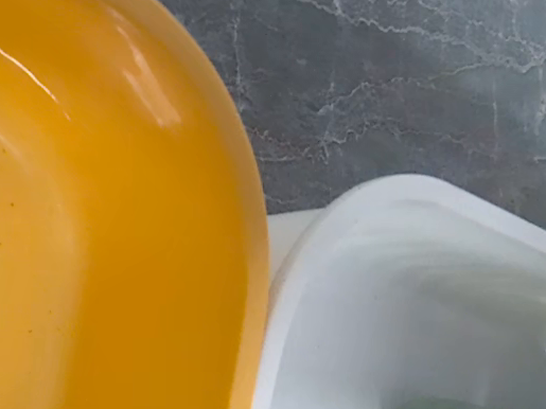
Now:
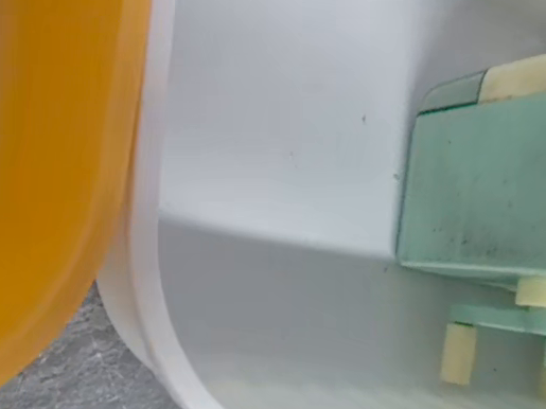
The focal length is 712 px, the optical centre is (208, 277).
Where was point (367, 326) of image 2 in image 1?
out of view
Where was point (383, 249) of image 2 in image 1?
out of view
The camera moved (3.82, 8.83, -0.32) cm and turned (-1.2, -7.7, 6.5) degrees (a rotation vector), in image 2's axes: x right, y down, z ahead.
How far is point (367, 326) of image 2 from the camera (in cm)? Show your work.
In image 1: out of view, so can't triangulate
Estimated depth ≈ 24.9 cm
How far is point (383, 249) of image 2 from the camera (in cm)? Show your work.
In image 1: out of view, so can't triangulate
Estimated depth ≈ 25.2 cm
